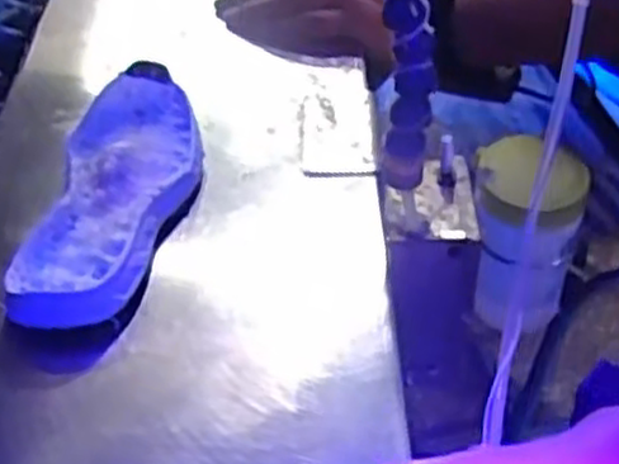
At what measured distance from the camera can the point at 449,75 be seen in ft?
2.337

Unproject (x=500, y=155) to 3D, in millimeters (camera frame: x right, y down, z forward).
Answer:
(128, -51, 599)

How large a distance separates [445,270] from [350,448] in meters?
0.218

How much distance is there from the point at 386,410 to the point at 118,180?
0.686 feet

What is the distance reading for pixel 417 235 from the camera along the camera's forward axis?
1.942 feet

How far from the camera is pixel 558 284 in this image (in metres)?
0.630

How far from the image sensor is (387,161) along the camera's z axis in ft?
1.787

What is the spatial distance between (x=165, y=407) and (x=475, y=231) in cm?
26.8

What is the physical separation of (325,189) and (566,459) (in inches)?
10.78

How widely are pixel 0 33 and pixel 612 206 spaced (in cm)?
53.0

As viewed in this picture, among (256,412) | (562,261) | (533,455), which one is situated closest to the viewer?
(533,455)

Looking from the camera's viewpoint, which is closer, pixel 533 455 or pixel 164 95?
pixel 533 455

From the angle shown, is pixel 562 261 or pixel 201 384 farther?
pixel 562 261

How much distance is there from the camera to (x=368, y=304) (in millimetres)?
472

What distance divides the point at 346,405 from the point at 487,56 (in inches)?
13.91

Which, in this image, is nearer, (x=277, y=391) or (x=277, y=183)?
(x=277, y=391)

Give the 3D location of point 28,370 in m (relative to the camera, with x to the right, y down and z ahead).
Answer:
(-0.135, 0.067, 0.450)

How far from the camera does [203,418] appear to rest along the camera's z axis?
0.424m

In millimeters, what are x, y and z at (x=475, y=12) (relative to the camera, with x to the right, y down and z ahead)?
(119, -159, 646)

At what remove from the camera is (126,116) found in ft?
1.848

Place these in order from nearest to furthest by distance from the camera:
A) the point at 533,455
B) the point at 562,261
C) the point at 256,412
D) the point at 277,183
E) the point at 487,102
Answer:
the point at 533,455 → the point at 256,412 → the point at 277,183 → the point at 562,261 → the point at 487,102

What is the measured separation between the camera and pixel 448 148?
620 mm

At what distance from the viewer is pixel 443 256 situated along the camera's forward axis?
589mm
